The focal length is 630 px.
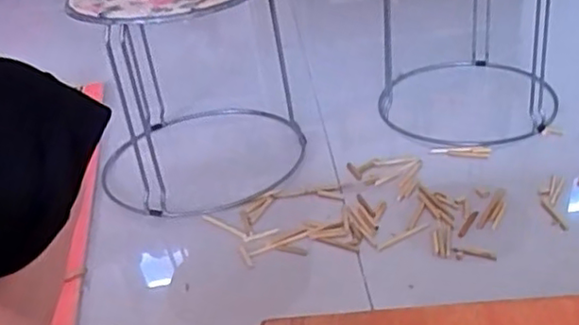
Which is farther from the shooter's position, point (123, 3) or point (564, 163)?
point (564, 163)

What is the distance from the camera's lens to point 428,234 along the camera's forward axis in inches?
36.65

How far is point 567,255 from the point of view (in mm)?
872

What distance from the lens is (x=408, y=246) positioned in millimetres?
916

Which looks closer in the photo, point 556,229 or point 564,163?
point 556,229

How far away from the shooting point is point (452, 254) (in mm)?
884

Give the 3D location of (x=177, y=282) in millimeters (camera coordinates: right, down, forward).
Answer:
(-155, 171, 934)

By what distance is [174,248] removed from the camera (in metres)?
0.99

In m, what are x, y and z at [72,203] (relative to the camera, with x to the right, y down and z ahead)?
(-0.154, 0.031, 0.492)

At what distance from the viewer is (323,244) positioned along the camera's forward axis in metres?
0.95

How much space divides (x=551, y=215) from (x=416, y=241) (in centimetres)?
22.1

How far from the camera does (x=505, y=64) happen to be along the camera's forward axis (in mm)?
1402

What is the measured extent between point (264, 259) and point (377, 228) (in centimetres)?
17.6

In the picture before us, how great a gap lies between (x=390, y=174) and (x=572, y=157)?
0.35 m

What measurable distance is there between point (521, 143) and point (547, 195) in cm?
19.0

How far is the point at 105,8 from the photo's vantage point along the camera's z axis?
3.218ft

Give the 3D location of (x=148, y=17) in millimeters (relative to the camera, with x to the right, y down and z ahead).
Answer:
(-190, -201, 940)

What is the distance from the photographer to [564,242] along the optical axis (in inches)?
35.04

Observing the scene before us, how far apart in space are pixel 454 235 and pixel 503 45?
2.058ft

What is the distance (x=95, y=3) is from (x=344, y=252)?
50.9 centimetres
